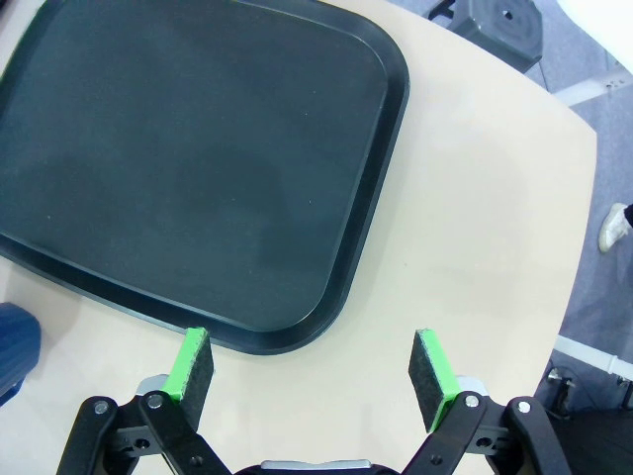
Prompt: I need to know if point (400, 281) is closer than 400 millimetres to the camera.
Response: Yes.

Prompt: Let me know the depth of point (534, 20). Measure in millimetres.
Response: Roughly 788 millimetres.

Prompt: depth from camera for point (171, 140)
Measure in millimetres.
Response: Roughly 237 millimetres.

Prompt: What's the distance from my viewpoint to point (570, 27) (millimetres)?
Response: Roughly 1247 millimetres.

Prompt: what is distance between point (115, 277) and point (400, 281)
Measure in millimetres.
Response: Roughly 216 millimetres.

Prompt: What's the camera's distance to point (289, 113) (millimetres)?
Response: Roughly 248 millimetres.

